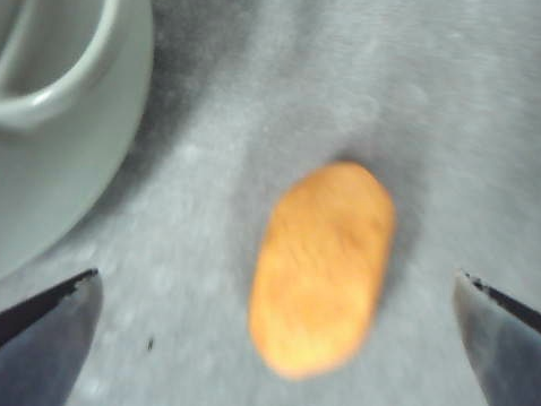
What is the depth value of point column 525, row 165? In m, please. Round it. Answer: Depth: 0.24 m.
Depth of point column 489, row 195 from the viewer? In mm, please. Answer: 244 mm or so.
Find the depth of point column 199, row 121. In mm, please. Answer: That's 274 mm.
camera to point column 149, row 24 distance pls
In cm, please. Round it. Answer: I'd estimate 25 cm.
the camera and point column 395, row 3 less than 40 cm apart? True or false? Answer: True
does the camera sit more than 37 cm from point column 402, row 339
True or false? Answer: False
